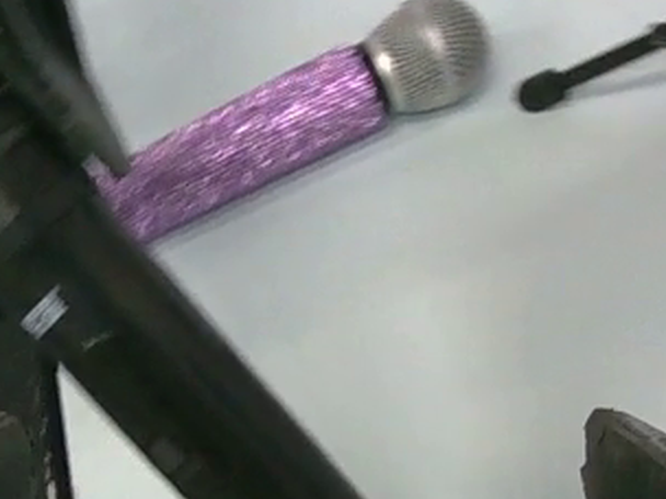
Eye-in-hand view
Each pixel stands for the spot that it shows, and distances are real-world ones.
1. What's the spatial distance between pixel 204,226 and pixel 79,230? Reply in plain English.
The vector from pixel 204,226 to pixel 79,230 has a length of 0.223 m.
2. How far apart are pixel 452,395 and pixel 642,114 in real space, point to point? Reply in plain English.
The straight-line distance between pixel 452,395 and pixel 642,114 is 0.159 m.
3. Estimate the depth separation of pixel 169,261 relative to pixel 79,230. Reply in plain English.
Compared with pixel 79,230, pixel 169,261 is farther from the lens by 0.213 m.
